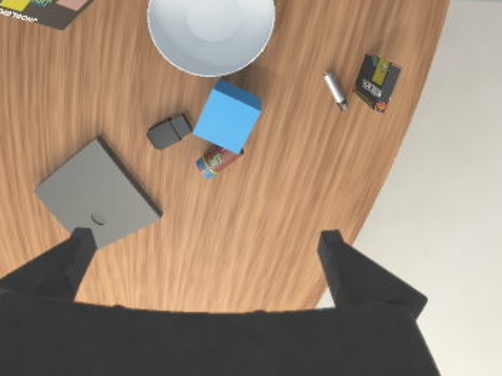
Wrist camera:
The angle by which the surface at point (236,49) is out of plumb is 57 degrees.
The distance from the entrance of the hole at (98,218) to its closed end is 0.3 cm.
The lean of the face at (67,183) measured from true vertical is 90 degrees.
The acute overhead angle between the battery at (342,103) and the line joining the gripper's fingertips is 57 degrees.
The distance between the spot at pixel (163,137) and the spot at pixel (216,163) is 6.8 cm.
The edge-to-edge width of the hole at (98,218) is 2.2 cm.
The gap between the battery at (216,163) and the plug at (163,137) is 2.9 cm.
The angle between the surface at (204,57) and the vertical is 54 degrees.
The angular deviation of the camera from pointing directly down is 31 degrees.
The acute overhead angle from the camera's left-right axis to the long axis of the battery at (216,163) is 39 degrees.
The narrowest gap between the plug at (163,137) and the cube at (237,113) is 1.4 cm.
